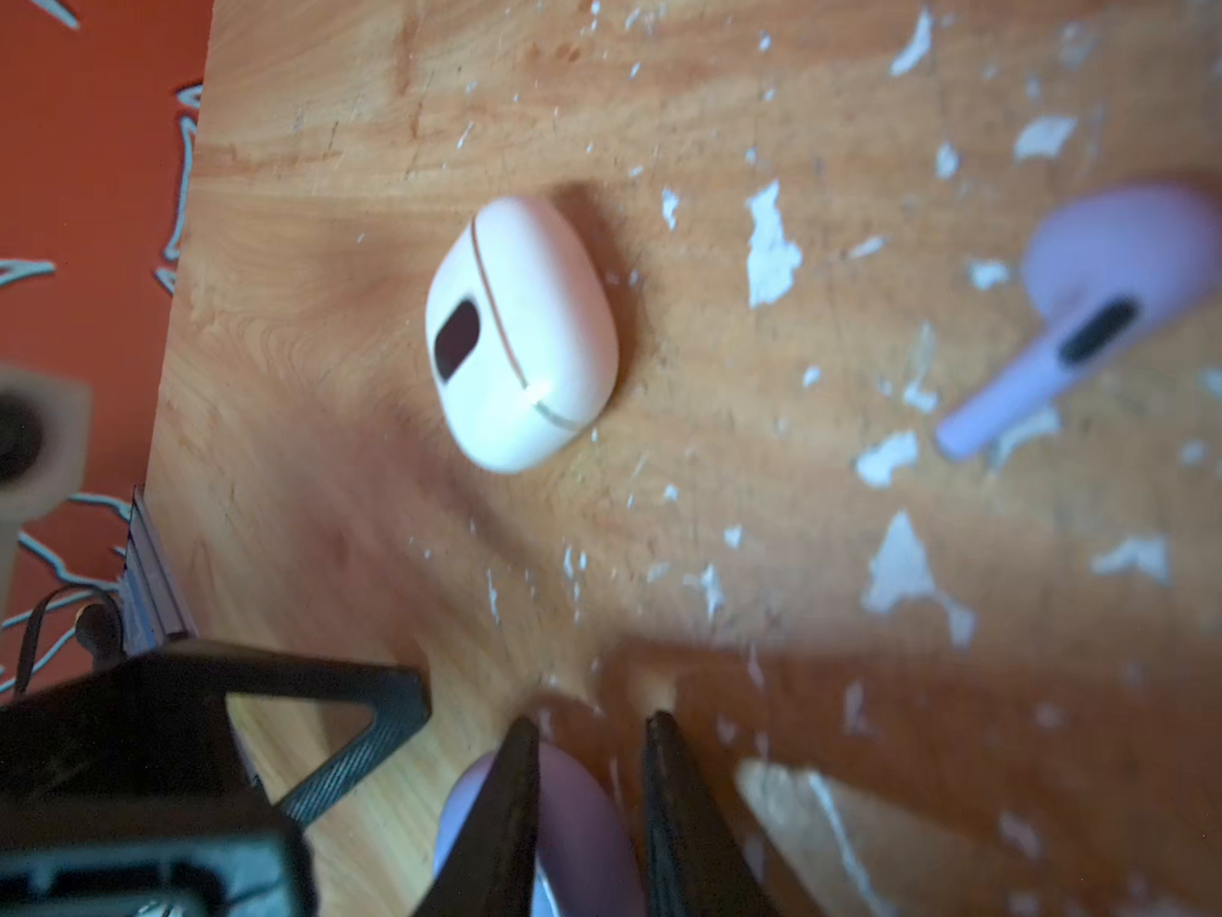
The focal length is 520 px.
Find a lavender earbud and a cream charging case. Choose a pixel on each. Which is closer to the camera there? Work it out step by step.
Lavender earbud: pixel (1130, 253), depth ≈ 5.4 cm
Cream charging case: pixel (521, 333), depth ≈ 9.9 cm
Compare the depths: 5.4 < 9.9
Closer to the camera: lavender earbud
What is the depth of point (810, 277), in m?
0.087
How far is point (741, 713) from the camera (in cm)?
9.0
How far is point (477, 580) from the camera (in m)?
0.139
